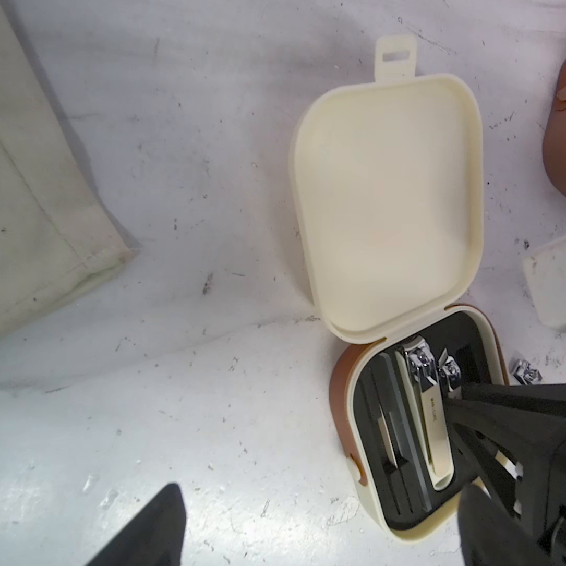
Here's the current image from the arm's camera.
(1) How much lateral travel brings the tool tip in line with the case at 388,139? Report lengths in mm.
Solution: right 29
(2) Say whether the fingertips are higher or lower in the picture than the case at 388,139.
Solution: lower
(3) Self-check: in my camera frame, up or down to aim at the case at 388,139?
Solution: up
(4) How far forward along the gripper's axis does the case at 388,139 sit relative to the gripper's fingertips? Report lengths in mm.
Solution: 119
